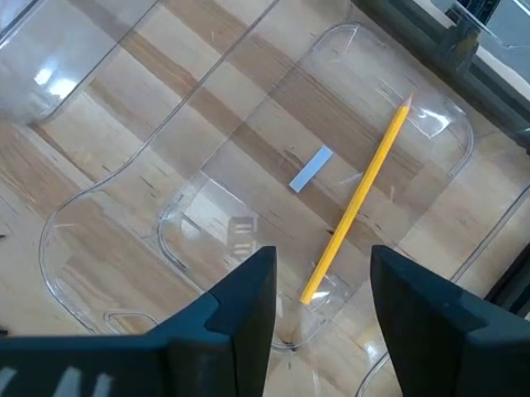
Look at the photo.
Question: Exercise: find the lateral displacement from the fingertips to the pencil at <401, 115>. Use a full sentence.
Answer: To be in line with the pencil at <401, 115>, the fingertips should slide 7.0 cm right.

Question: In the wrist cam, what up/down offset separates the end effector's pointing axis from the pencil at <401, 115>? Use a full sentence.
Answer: In the eye-in-hand camera, the up/down gap between the gripper's aim and the pencil at <401, 115> is 2.0 cm up.

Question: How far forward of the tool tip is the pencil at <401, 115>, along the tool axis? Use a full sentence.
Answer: Looking down the gripper's axis, the fingertips are behind the pencil at <401, 115> by 18.3 cm.

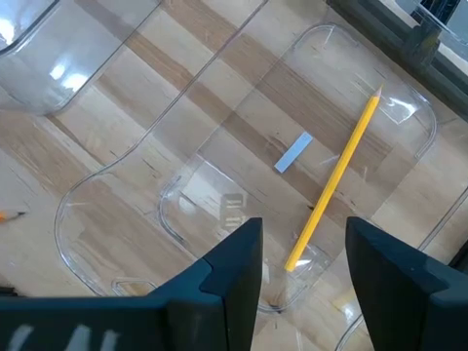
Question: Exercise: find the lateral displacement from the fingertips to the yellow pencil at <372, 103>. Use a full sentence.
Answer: To be in line with the yellow pencil at <372, 103>, the fingertips should slide 7.1 cm right.

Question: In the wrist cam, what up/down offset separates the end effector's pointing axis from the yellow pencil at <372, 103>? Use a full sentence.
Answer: In the eye-in-hand camera, the up/down gap between the gripper's aim and the yellow pencil at <372, 103> is 1.8 cm up.

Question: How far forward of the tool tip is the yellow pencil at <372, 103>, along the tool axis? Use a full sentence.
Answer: Looking down the gripper's axis, the fingertips are behind the yellow pencil at <372, 103> by 18.3 cm.

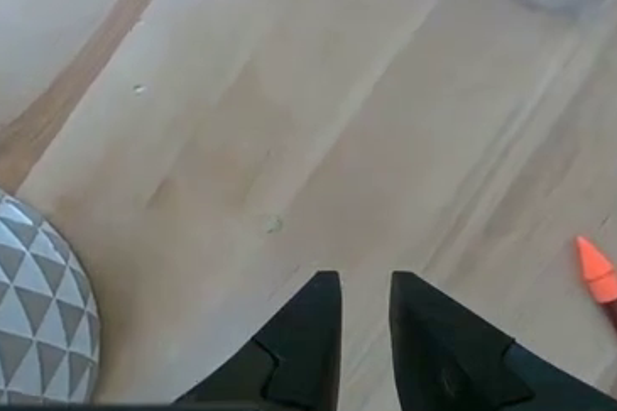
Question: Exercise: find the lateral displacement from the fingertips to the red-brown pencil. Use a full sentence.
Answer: To be in line with the red-brown pencil, the fingertips should slide 9.0 cm right.

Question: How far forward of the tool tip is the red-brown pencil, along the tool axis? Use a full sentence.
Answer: Looking down the gripper's axis, the fingertips are behind the red-brown pencil by 7.9 cm.

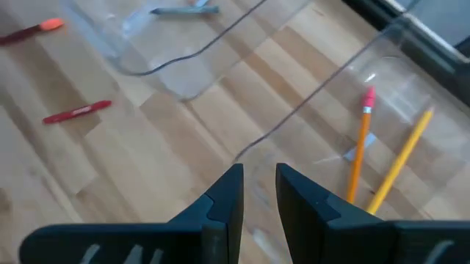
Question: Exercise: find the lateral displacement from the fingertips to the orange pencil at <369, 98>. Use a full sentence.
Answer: To be in line with the orange pencil at <369, 98>, the fingertips should slide 13.2 cm right.

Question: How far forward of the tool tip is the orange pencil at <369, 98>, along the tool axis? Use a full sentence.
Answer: Looking down the gripper's axis, the fingertips are behind the orange pencil at <369, 98> by 16.4 cm.

